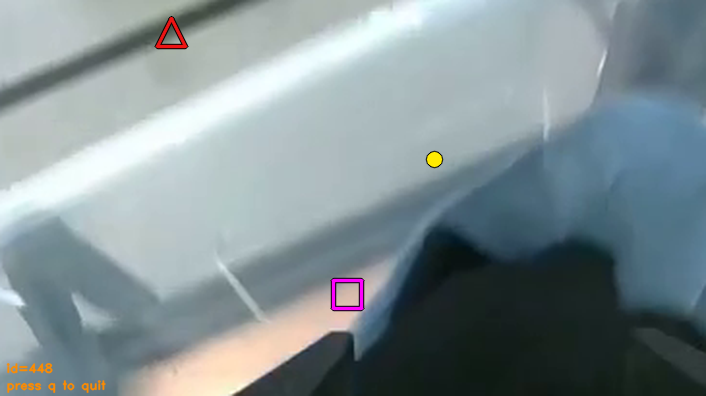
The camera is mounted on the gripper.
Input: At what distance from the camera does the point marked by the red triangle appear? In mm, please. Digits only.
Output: 1591
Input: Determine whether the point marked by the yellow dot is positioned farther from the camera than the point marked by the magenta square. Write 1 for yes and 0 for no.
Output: 0
